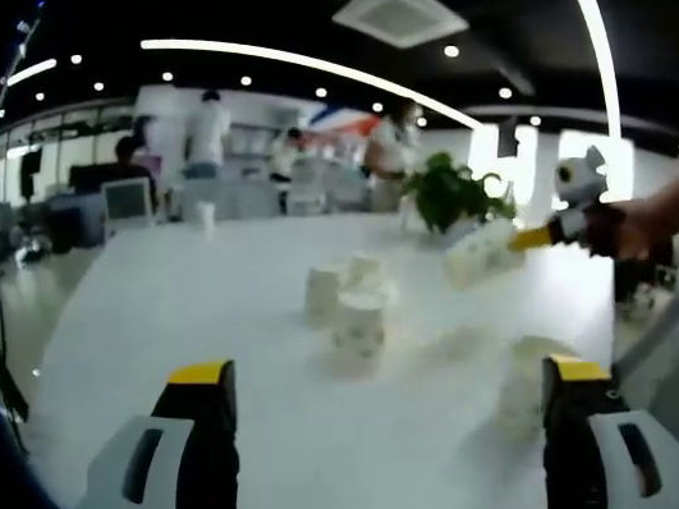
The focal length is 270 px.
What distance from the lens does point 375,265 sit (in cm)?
41.6

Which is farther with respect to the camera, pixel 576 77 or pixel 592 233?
pixel 576 77

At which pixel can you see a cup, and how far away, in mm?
[476,252], 272 mm

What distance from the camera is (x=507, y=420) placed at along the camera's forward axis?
179 millimetres

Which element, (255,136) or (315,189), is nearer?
(315,189)

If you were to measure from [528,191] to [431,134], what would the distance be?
260.6 centimetres

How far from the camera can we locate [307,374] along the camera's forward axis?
0.277 meters

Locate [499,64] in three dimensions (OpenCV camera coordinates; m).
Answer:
(2.099, -2.652, 2.593)

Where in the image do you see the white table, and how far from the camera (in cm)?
[175, 316], 35.0 cm

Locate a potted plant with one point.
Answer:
(446, 192)

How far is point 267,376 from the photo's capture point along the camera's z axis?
26.6cm

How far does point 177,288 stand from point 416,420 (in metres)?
0.439

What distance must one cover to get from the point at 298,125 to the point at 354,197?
3253 mm

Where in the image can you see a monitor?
(127, 198)

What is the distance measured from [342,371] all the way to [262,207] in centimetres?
98.1

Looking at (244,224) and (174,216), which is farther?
(174,216)

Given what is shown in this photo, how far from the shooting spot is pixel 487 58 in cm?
253.1

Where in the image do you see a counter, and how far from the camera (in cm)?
(252, 198), 111.5 cm

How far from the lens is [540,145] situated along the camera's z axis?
3.998 m

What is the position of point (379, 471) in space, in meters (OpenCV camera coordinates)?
(0.023, 0.169, 0.161)

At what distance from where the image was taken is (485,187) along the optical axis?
0.756m

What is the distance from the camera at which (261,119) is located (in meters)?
4.603
